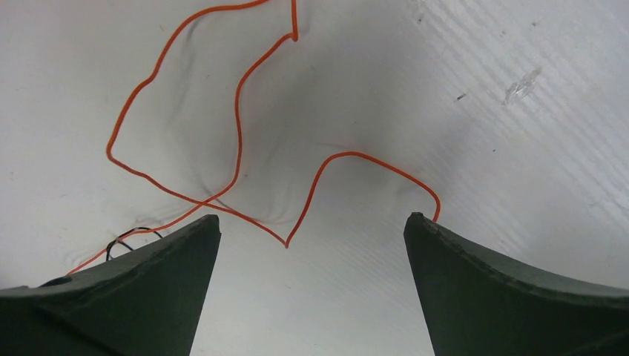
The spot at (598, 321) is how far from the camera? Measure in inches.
1.9 in.
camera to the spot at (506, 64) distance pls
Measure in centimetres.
13.5 cm.
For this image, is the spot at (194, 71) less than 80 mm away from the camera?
No.
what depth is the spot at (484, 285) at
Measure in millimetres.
80 mm.
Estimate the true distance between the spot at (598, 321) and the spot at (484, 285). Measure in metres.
0.031 m.
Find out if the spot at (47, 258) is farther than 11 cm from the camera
Yes.
